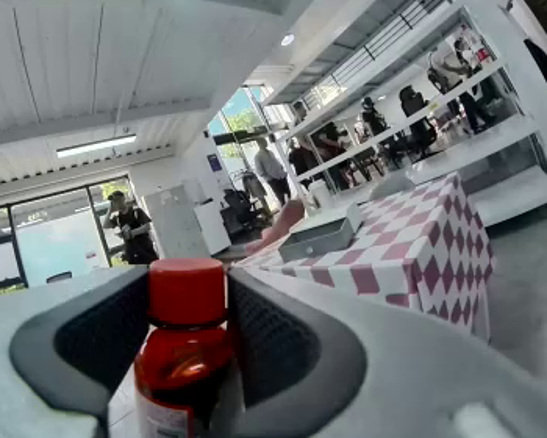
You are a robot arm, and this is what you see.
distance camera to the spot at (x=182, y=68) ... 2.4 m.
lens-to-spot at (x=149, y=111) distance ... 2.8 m.
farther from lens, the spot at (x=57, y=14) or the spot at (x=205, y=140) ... The spot at (x=205, y=140).
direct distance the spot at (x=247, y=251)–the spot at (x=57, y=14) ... 2.9 m.
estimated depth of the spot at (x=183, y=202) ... 4.5 m.
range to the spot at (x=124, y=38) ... 1.5 m.
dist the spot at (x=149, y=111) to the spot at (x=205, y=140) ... 2.7 m.
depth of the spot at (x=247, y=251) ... 2.6 m.
